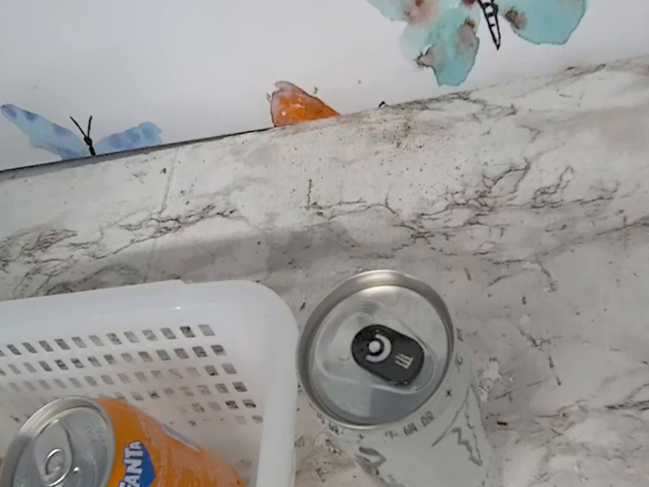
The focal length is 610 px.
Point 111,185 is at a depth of 51.4 centimeters.
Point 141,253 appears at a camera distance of 46.1 centimeters.
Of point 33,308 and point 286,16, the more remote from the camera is point 286,16.
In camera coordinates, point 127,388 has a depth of 33.0 centimeters.
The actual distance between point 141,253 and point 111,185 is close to 8.3 centimeters.
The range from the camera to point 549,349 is 32.6 centimeters.
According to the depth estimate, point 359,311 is 20.6 centimeters from the camera.
